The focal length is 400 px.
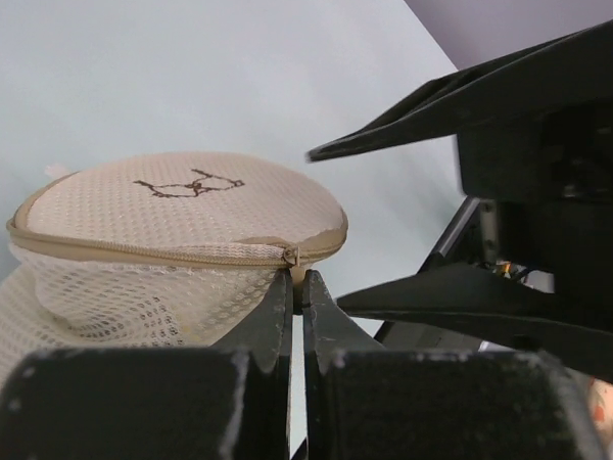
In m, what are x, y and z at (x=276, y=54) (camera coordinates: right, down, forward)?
(-0.038, -0.215, 0.486)

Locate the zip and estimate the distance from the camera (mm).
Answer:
(146,253), 136 mm

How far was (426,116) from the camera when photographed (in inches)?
5.50

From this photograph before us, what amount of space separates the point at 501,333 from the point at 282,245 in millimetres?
94

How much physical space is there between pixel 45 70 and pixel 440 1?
0.63m

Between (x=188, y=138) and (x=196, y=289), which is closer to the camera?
(x=196, y=289)

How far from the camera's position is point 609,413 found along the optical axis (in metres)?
0.57

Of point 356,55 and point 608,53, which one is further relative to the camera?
point 356,55

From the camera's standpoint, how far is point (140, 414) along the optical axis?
31 millimetres

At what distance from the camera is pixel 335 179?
47.0cm

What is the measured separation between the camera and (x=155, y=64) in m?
0.40

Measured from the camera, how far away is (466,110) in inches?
5.34

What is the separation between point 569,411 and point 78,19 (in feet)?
1.52

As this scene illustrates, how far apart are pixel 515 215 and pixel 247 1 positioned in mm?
448

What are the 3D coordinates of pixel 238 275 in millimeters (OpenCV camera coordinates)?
(-24, 16, 140)

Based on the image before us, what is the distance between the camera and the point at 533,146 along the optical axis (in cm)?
15.4

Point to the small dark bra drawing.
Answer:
(189, 185)

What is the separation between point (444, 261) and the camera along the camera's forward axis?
0.52 m

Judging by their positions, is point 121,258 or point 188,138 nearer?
point 121,258
